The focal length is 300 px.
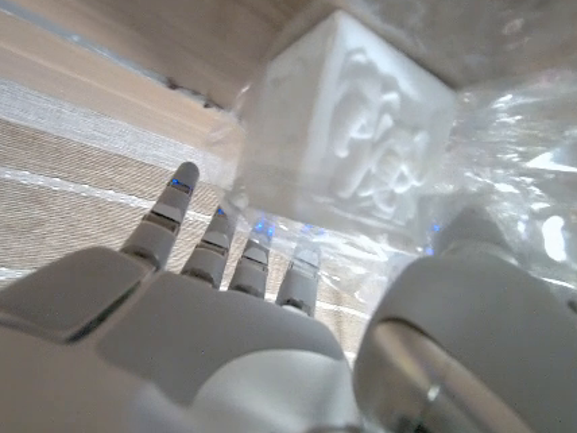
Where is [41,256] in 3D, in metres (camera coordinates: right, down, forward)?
(-0.291, 0.044, 0.327)

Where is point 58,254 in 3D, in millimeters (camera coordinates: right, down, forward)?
(-278, 42, 338)

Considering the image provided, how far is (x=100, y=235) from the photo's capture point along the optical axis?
36.7cm

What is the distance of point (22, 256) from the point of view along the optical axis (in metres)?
0.315

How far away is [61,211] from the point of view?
334mm

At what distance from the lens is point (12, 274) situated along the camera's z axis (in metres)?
0.311

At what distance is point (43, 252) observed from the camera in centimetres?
32.8

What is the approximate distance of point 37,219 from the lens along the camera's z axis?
1.048 feet

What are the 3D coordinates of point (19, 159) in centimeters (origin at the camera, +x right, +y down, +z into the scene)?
(-29.3, -5.7, 30.2)

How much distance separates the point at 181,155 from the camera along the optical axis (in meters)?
0.427

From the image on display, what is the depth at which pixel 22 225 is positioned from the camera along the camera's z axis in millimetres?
311

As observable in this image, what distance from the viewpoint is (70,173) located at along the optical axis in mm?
336
